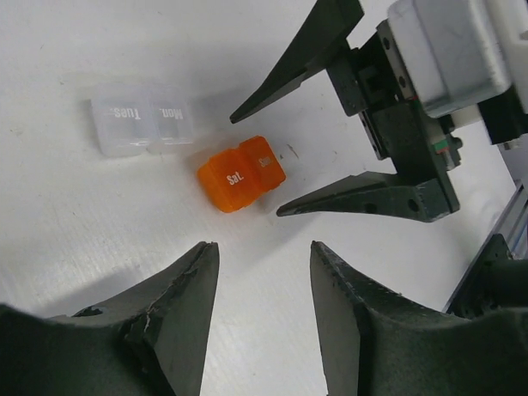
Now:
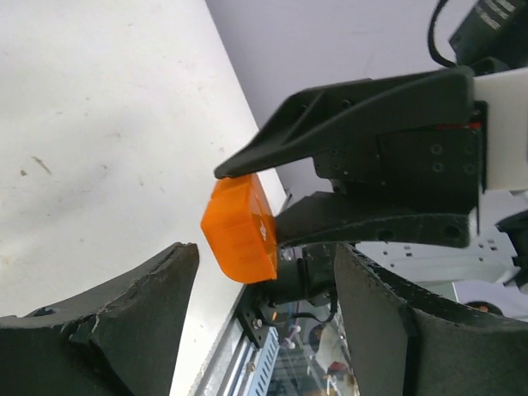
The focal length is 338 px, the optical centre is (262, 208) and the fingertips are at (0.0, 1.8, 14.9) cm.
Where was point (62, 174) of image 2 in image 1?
[304, 159]
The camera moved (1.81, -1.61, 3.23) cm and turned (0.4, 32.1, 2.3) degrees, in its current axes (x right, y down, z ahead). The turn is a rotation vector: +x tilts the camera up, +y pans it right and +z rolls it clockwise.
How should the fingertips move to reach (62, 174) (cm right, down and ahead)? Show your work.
Same point in image 1: (304, 159)
Lens distortion: too large to triangulate
Depth: about 25.2 cm
Right of the camera: about -15.1 cm
Down from the camera: about -2.6 cm
From the fingertips = (right, down, depth) - fingertips = (-15.1, -2.6, 25.2) - (0.0, 1.8, 14.9) = (-15.1, -4.4, 10.3) cm
Would closing now pinch that exact spot? no
